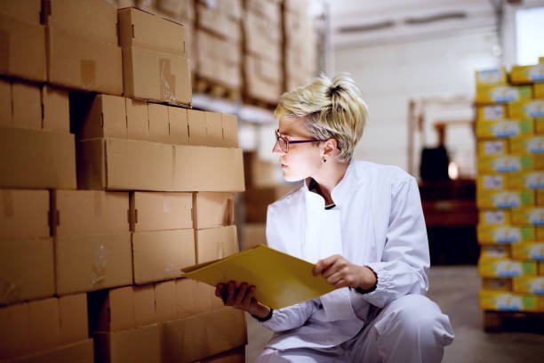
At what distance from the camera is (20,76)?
56.6 inches

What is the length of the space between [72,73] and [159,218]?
54 cm

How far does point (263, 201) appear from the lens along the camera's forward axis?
5.82m

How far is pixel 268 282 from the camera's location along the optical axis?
5.24ft

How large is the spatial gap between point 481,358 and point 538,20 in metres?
7.49

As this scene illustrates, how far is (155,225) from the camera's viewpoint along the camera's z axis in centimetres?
176

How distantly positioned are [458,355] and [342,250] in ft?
4.29

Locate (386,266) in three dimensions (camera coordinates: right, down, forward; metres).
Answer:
(0.37, 0.28, 1.68)

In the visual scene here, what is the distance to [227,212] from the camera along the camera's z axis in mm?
2043

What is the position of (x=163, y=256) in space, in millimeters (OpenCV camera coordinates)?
(-374, 258, 1768)

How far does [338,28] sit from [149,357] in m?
8.69

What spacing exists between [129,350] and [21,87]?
0.86 m

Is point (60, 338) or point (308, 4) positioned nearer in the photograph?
point (60, 338)

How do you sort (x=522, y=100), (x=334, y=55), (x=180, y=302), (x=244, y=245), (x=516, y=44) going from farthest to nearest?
(x=334, y=55) > (x=516, y=44) > (x=244, y=245) > (x=522, y=100) > (x=180, y=302)

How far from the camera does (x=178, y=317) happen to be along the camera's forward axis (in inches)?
71.9

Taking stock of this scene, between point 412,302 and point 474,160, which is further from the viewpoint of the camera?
point 474,160

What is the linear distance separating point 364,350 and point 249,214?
418 centimetres

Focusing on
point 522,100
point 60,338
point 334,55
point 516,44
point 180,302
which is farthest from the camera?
point 334,55

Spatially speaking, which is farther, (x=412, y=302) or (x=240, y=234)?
(x=240, y=234)

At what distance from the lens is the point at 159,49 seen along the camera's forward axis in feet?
6.05

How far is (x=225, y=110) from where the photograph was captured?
5.10 m

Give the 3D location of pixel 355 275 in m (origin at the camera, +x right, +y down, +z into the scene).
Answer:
(0.25, 0.28, 1.55)

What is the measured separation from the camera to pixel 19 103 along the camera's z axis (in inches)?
57.1
